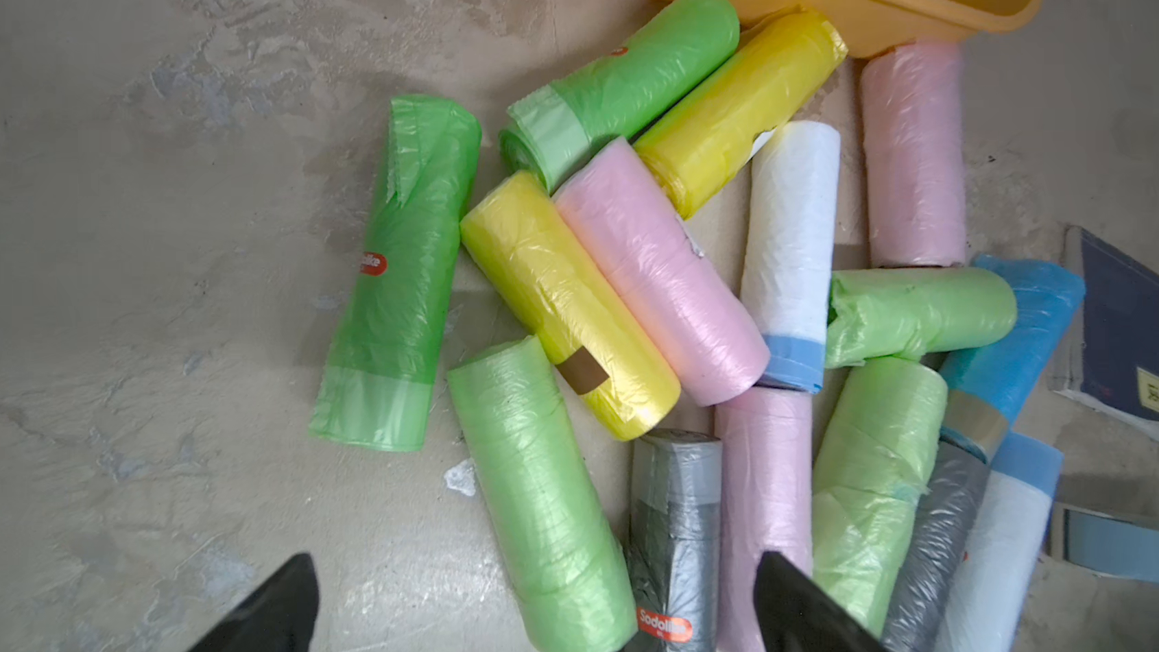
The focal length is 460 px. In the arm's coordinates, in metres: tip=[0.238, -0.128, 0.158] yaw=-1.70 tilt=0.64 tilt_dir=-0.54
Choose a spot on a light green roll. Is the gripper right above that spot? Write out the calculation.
Light green roll: at (536, 502)
Spot straight below the gripper: (456, 449)
Error right in the picture ≈ 0.029 m
Error up in the picture ≈ -0.015 m
Picture right, in the arm's axes = (cos(yaw), sin(yaw)) = (cos(-1.70), sin(-1.70)) = (-0.129, -0.992)
Picture up, in the arm's axes = (-sin(yaw), cos(yaw)) = (0.992, -0.129)
Move = error right × picture right + error up × picture up = 0.029 × (-0.129, -0.992) + (-0.015) × (0.992, -0.129) = (-0.019, -0.027) m
Goal = tip + move = (0.238, -0.128) + (-0.019, -0.027) = (0.219, -0.155) m
Length of the move = √((-0.019)² + (-0.027)²) = 0.033 m
Lined up (within 0.02 m)? 0.033 ≥ 0.02, so no
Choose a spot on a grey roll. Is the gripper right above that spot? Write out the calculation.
Grey roll: at (675, 552)
Spot straight below the gripper: (456, 449)
Error right in the picture ≈ 0.100 m
Error up in the picture ≈ -0.043 m
Picture right, in the arm's axes = (cos(yaw), sin(yaw)) = (cos(-1.70), sin(-1.70)) = (-0.129, -0.992)
Picture up, in the arm's axes = (-sin(yaw), cos(yaw)) = (0.992, -0.129)
Move = error right × picture right + error up × picture up = 0.100 × (-0.129, -0.992) + (-0.043) × (0.992, -0.129) = (-0.056, -0.094) m
Goal = tip + move = (0.238, -0.128) + (-0.056, -0.094) = (0.182, -0.222) m
Length of the move = √((-0.056)² + (-0.094)²) = 0.109 m
Lined up (within 0.02 m)? 0.109 ≥ 0.02, so no
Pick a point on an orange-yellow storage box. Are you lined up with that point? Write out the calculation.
Orange-yellow storage box: at (828, 3)
Spot straight below the gripper: (456, 449)
Error right in the picture ≈ 0.193 m
Error up in the picture ≈ 0.225 m
Picture right, in the arm's axes = (cos(yaw), sin(yaw)) = (cos(-1.70), sin(-1.70)) = (-0.129, -0.992)
Picture up, in the arm's axes = (-sin(yaw), cos(yaw)) = (0.992, -0.129)
Move = error right × picture right + error up × picture up = 0.193 × (-0.129, -0.992) + 0.225 × (0.992, -0.129) = (0.198, -0.220) m
Goal = tip + move = (0.238, -0.128) + (0.198, -0.220) = (0.436, -0.348) m
Length of the move = √(0.198² + (-0.220)²) = 0.296 m
Lined up (within 0.02 m)? 0.296 ≥ 0.02, so no
